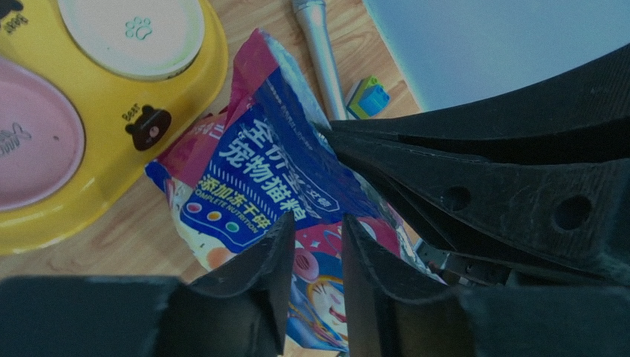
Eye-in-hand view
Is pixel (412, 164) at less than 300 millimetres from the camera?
yes

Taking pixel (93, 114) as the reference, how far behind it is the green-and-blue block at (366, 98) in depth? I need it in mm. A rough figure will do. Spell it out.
one hundred seventy millimetres

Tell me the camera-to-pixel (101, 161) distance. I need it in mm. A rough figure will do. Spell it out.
three hundred eleven millimetres

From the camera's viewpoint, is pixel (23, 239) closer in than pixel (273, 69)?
no

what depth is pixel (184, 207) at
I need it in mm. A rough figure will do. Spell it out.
two hundred fifty millimetres

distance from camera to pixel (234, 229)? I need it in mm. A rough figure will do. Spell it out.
two hundred seventy-four millimetres

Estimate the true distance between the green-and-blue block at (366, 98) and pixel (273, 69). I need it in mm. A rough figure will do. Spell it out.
three hundred fifty-six millimetres

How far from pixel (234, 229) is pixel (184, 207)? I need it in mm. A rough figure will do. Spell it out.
forty-six millimetres

